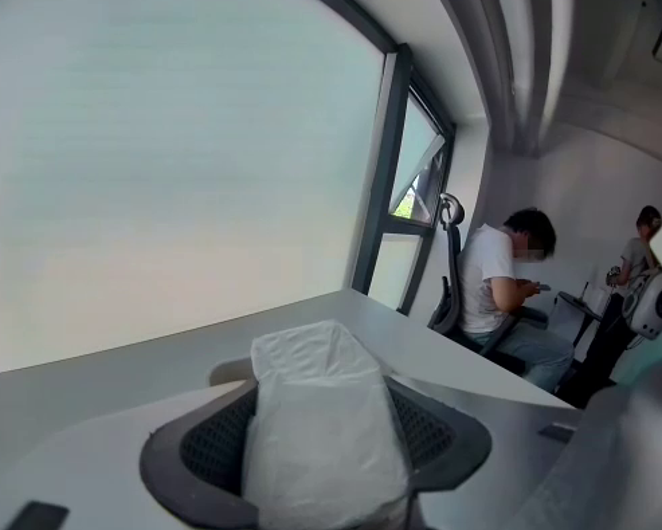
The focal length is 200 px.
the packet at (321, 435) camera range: 6.4cm
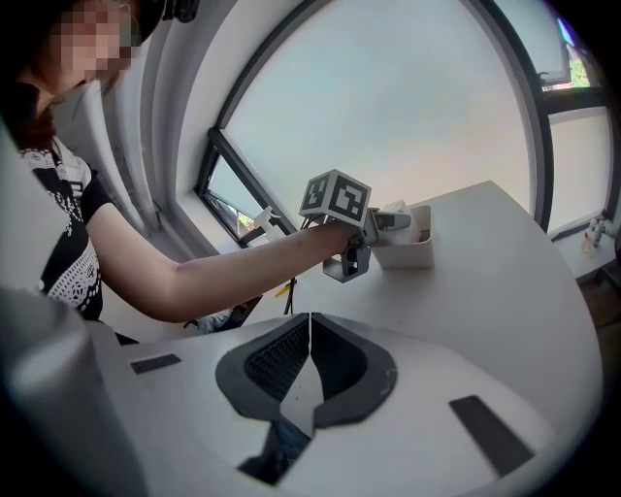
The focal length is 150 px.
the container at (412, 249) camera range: 23.0cm
